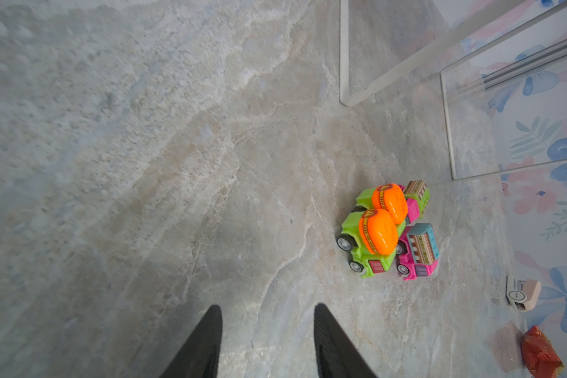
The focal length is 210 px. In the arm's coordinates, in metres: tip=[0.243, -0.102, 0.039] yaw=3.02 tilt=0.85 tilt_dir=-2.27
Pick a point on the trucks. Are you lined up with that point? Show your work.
Trucks: pixel (390, 229)
Spot straight below the gripper: (236, 300)
Error right in the picture ~ 0.102 m
Error up in the picture ~ 0.039 m
Picture right, in the arm's axes = (cos(yaw), sin(yaw)) = (cos(3.02), sin(3.02)) = (-0.993, 0.121)
Picture up, in the arm's axes = (-sin(yaw), cos(yaw)) = (-0.121, -0.993)
Move = error right * picture right + error up * picture up = 0.102 * (-0.993, 0.121) + 0.039 * (-0.121, -0.993) = (-0.106, -0.026) m
Target = tip + move = (0.243, -0.102) + (-0.106, -0.026) = (0.137, -0.128) m
Length of the move = sqrt((-0.106)**2 + (-0.026)**2) = 0.109 m
Lined up (within 0.02 m)? 0.109 >= 0.02, so no
